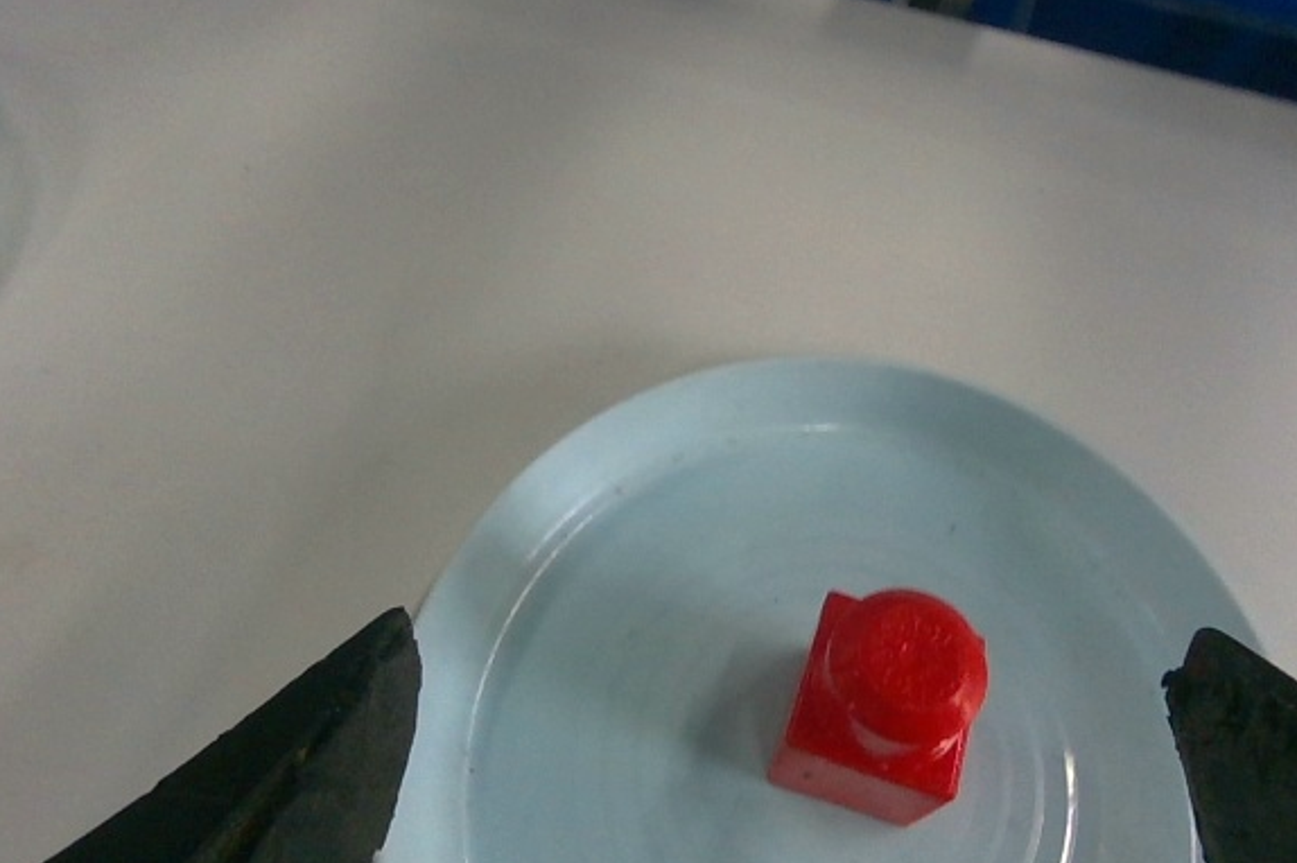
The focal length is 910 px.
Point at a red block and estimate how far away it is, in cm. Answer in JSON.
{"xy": [886, 699], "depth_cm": 15.0}
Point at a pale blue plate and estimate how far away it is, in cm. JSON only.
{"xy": [633, 626], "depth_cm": 21.0}
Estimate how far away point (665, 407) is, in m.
0.228
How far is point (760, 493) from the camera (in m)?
0.229
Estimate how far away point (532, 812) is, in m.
0.188
